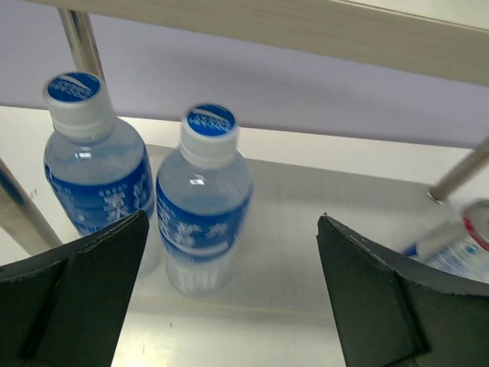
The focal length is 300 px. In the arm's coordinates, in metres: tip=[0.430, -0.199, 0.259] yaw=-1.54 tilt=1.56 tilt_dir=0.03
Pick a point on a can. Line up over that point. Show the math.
Can: at (461, 240)
Where the gripper would land: (198, 335)
Offset right in the image ≈ 0.202 m
Offset up in the image ≈ 0.043 m
Image right, in the arm's axes = (cos(yaw), sin(yaw)) = (cos(-1.54), sin(-1.54)) = (0.031, -1.000)
Image up, in the arm's axes = (-sin(yaw), cos(yaw)) = (1.000, 0.031)
Move = offset right · image right + offset up · image up = 0.202 · (0.031, -1.000) + 0.043 · (1.000, 0.031) = (0.049, -0.201) m
Goal = tip + move = (0.430, -0.199) + (0.049, -0.201) = (0.479, -0.400) m
Length of the move = √(0.049² + (-0.201)²) = 0.207 m
Lined up to begin with (within 0.02 m)? 0.207 ≥ 0.02, so no
